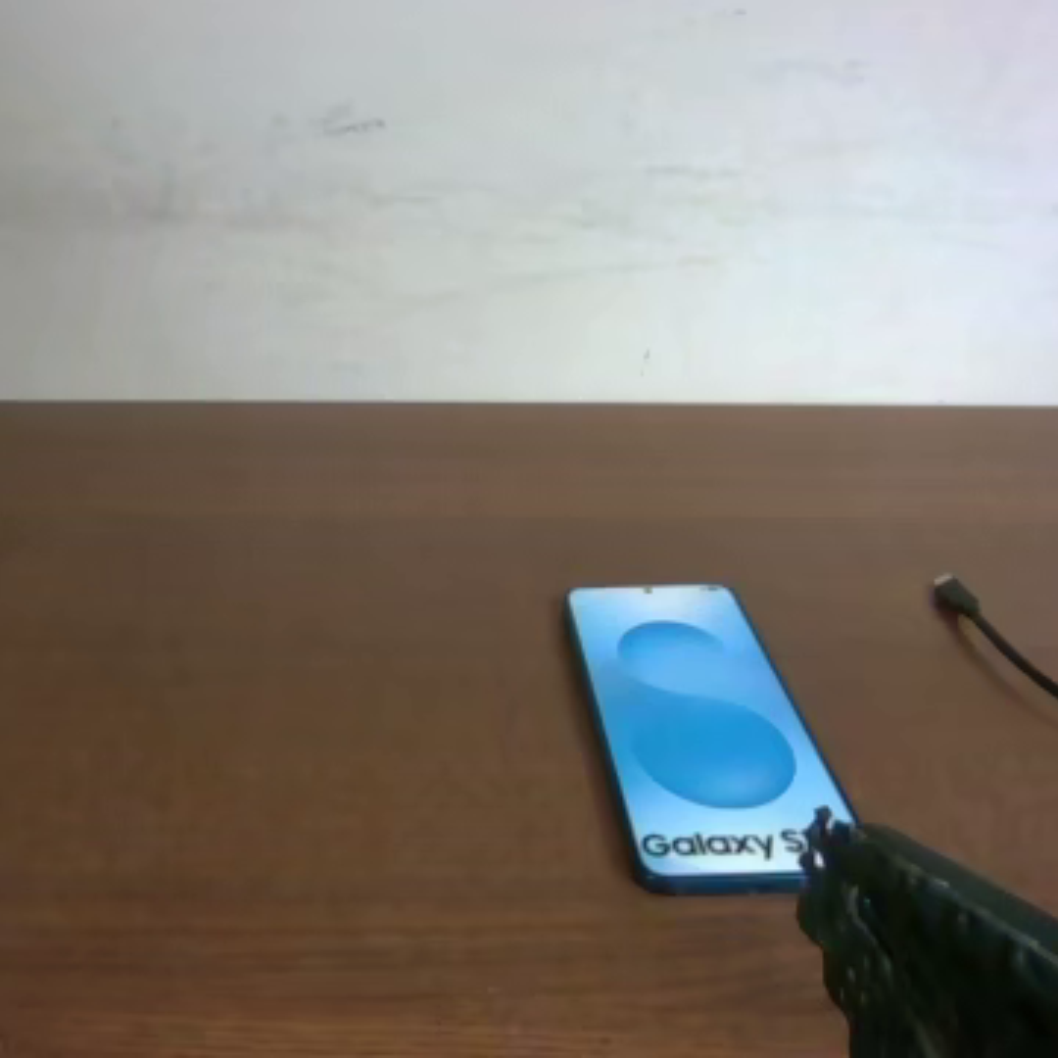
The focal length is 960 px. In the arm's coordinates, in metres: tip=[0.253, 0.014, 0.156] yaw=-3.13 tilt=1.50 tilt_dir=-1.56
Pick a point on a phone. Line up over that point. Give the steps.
Phone: at (718, 765)
Spot straight below the gripper: below the image
Gap right in the image ≈ 0.108 m
Gap up in the image ≈ 0.179 m
Image right, in the arm's axes = (cos(yaw), sin(yaw)) = (cos(-3.13), sin(-3.13)) = (-1.000, -0.012)
Image up, in the arm's axes = (-sin(yaw), cos(yaw)) = (0.012, -1.000)
Move = gap right * image right + gap up * image up = 0.108 * (-1.000, -0.012) + 0.179 * (0.012, -1.000) = (-0.106, -0.180) m
Target = tip + move = (0.253, 0.014) + (-0.106, -0.180) = (0.147, -0.166) m
Length of the move = sqrt((-0.106)^2 + (-0.180)^2) = 0.209 m
Lined up already (within 0.02 m)? 0.209 >= 0.02, so no
